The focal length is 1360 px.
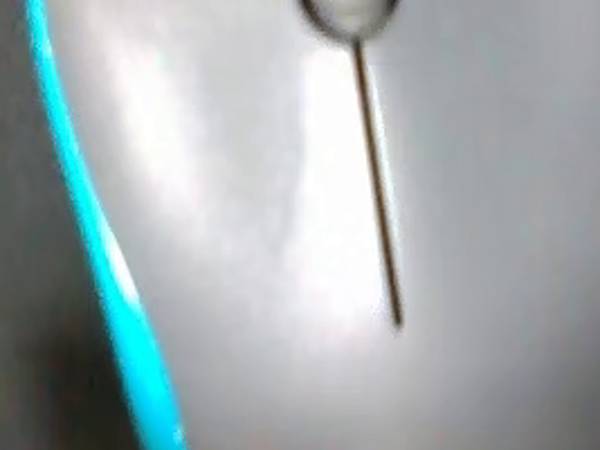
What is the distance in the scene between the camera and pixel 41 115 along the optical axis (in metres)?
0.146

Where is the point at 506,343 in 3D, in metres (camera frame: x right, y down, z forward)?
(0.017, 0.010, 0.112)

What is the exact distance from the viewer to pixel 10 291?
0.154 meters

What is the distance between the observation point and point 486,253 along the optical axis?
111 millimetres

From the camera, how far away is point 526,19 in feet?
0.354

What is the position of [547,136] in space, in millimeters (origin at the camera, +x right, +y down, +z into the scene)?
(20, -7, 109)

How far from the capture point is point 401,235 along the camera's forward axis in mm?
110

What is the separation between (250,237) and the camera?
0.371 feet

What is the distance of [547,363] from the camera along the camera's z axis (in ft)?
0.371

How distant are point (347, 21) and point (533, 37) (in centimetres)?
1.5

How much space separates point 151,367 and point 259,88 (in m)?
0.027

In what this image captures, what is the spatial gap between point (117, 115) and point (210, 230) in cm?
1.2

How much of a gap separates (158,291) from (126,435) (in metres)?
0.048

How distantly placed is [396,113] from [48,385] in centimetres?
6.7

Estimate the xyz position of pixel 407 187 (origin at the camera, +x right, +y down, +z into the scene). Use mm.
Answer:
(9, -3, 110)

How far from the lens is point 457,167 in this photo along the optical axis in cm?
10.9

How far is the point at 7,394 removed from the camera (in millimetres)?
159
